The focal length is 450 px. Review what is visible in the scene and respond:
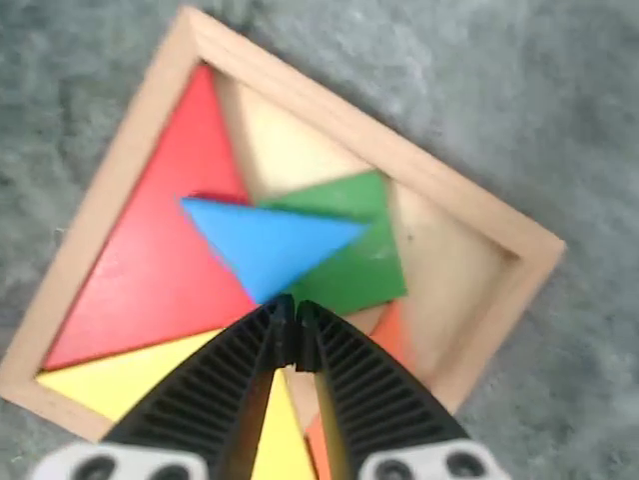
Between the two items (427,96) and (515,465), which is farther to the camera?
(515,465)

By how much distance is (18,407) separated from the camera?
0.459 feet

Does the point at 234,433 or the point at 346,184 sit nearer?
the point at 234,433

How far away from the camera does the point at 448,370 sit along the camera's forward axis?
135 millimetres

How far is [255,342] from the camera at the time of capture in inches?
4.18

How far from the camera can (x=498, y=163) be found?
133mm

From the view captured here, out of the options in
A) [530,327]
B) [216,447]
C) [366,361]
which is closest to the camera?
[216,447]

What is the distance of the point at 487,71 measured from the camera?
12.8cm

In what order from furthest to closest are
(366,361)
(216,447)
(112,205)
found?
(112,205), (366,361), (216,447)

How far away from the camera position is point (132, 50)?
0.124m

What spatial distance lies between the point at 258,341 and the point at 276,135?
0.057 metres

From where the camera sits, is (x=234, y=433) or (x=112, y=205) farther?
(x=112, y=205)

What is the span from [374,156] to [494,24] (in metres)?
0.050

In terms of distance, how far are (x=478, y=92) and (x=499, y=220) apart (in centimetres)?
3.7

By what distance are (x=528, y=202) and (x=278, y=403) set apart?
96 millimetres

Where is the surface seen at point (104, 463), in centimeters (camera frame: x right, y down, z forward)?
(-3.5, 3.5, 7.1)

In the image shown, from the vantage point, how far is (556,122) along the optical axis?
13.1 centimetres

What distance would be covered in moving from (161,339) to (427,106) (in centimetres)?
10.1

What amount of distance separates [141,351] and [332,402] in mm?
68

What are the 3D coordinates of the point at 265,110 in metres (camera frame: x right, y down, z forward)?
(-0.018, -0.036, 0.126)

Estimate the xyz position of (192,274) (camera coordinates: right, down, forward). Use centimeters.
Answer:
(-3.8, 0.9, 12.6)

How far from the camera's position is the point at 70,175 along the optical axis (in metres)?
0.129

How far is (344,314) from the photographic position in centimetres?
13.0
